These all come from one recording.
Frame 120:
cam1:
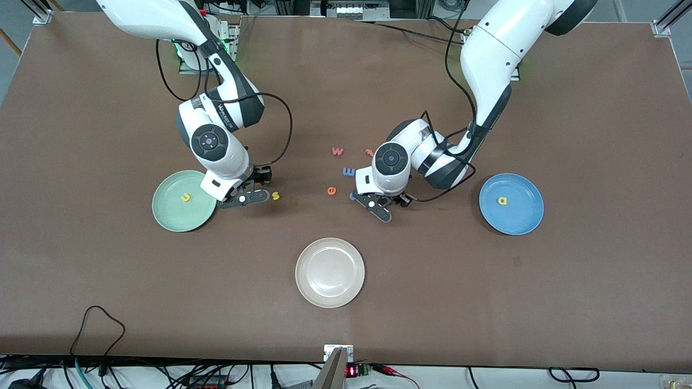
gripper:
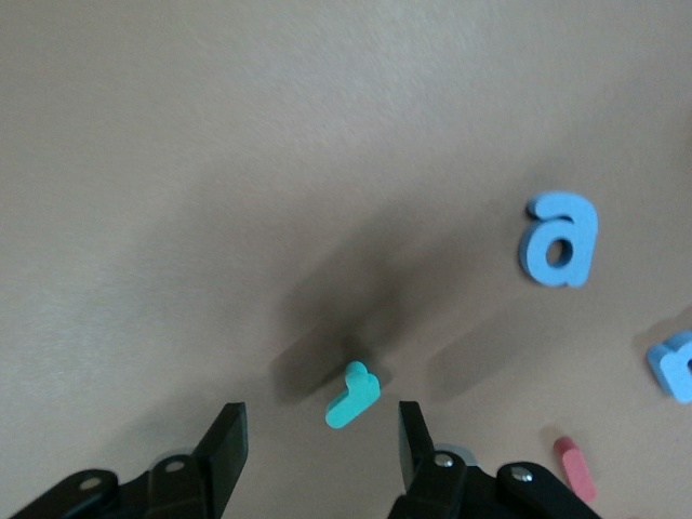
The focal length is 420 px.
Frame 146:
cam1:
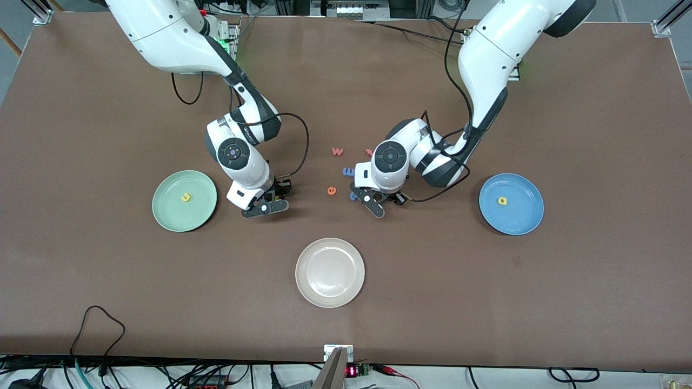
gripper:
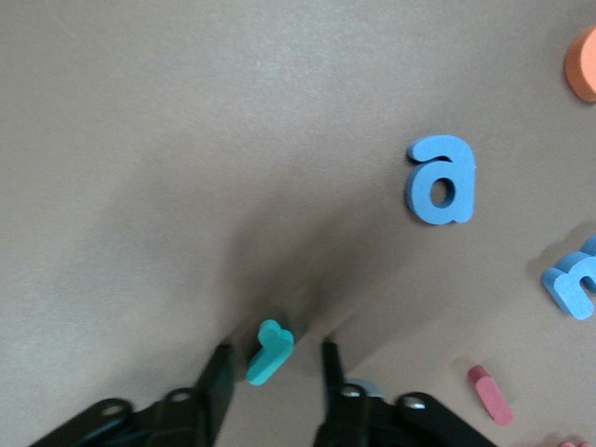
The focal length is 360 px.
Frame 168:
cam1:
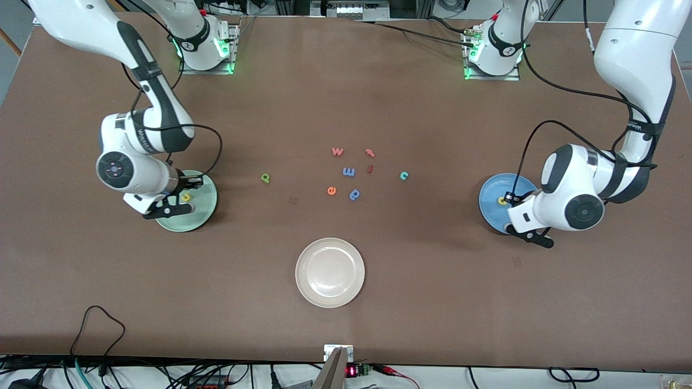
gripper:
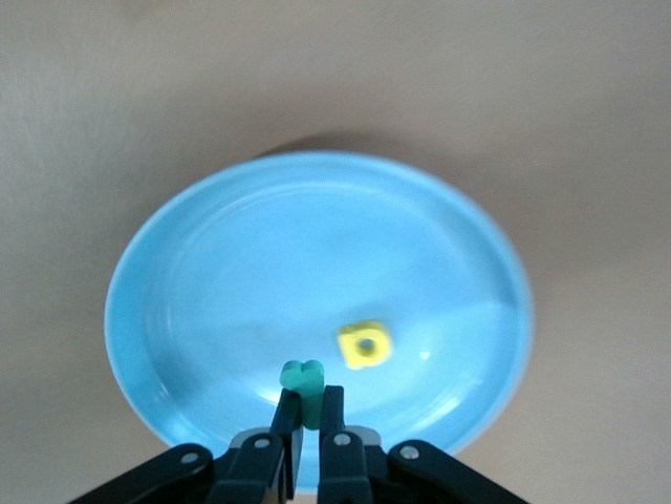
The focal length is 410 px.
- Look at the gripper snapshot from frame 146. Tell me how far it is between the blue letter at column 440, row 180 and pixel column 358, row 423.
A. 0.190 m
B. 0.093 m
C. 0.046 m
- B.
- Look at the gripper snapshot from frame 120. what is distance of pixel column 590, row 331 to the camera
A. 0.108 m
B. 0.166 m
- B.
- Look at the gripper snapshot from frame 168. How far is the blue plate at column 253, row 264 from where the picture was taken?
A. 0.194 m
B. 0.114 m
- A.
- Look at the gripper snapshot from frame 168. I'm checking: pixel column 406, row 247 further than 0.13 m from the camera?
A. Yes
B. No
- A.
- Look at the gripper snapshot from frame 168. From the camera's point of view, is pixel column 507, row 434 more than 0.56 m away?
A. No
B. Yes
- A.
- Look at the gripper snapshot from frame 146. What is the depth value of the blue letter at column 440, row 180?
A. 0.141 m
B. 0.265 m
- A.
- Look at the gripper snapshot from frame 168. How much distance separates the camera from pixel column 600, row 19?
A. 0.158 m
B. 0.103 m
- A.
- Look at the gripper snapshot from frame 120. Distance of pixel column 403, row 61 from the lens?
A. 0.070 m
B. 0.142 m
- B.
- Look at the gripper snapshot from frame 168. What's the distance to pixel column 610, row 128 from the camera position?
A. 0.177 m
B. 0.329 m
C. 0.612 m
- A.
